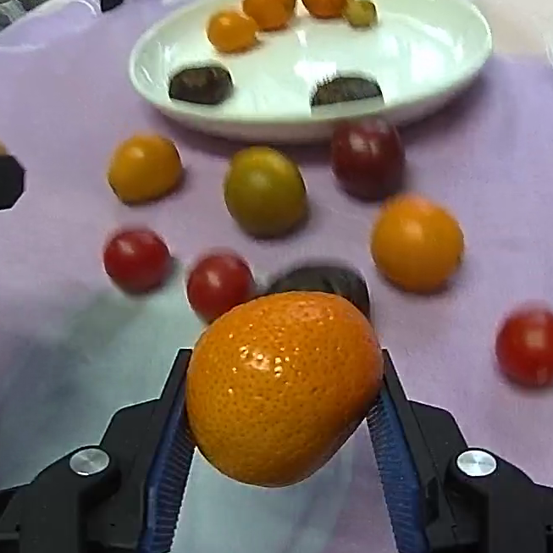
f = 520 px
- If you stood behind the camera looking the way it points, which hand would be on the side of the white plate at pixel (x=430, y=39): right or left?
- Right.
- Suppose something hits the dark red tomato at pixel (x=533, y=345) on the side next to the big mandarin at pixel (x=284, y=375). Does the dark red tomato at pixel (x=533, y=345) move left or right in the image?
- Right.
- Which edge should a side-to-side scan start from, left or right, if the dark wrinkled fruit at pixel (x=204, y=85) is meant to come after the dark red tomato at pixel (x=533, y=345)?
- Right.
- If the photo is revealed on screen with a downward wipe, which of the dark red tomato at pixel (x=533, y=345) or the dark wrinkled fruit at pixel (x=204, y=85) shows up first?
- The dark wrinkled fruit.
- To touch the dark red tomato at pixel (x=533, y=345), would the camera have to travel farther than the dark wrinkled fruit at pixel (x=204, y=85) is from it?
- No.
